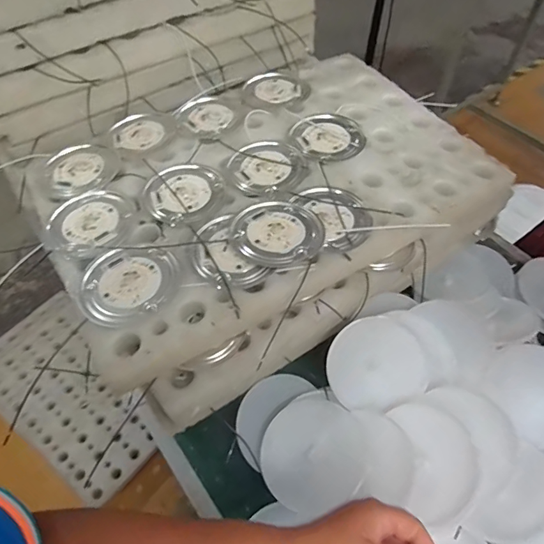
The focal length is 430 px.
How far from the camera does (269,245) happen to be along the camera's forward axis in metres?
0.462

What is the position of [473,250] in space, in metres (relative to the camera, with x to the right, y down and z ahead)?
(0.305, -0.032, 0.644)

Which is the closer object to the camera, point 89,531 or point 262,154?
point 89,531

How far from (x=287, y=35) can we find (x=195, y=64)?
7.01 inches

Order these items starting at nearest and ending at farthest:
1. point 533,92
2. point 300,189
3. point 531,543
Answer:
point 531,543, point 300,189, point 533,92

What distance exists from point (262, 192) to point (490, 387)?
13.42 inches

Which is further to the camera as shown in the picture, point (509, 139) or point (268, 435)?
point (509, 139)

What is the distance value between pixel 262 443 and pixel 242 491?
0.201ft

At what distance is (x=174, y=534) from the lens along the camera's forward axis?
0.301 m

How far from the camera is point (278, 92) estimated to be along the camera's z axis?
66.0 cm

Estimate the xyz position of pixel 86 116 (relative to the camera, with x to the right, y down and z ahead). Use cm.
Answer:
(-26.4, -22.1, 60.6)

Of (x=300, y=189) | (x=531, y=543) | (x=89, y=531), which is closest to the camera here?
(x=89, y=531)

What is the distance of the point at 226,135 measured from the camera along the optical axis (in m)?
0.596

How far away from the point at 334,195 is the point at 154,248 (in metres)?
0.223

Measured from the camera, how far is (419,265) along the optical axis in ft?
1.843

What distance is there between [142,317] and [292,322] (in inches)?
6.32

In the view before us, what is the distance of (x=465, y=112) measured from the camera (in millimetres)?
2240

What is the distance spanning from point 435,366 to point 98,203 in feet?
1.447

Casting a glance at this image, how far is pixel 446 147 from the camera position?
1.954ft

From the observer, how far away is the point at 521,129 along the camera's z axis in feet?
7.170

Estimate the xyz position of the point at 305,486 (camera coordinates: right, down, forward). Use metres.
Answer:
(0.035, 0.225, 0.446)

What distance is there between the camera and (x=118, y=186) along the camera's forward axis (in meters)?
0.536
